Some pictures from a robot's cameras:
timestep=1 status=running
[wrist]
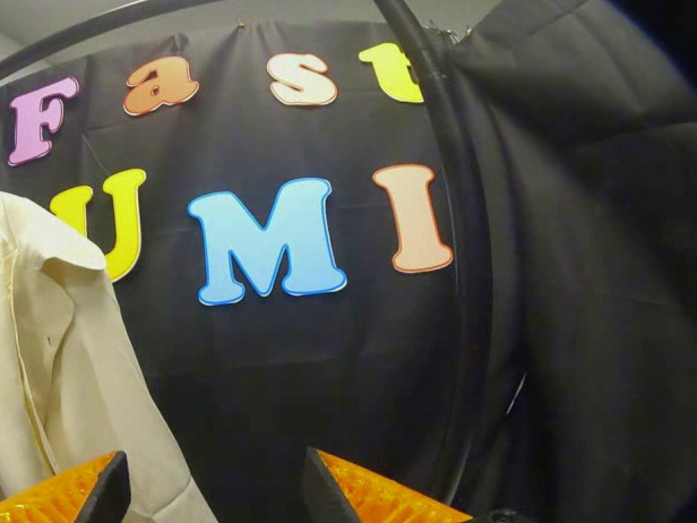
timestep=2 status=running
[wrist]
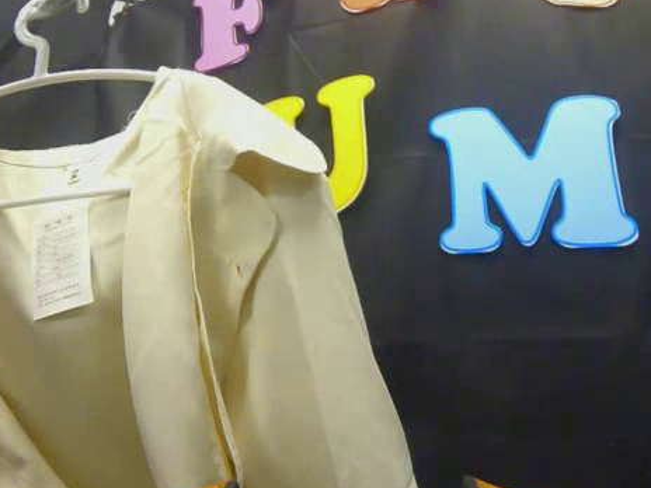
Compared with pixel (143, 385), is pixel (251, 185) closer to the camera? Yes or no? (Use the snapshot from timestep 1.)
no

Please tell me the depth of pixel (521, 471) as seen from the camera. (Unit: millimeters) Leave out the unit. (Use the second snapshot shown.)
737

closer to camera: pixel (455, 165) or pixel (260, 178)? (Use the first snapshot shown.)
pixel (455, 165)

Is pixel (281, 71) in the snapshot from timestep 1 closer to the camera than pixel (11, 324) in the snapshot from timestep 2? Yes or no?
no

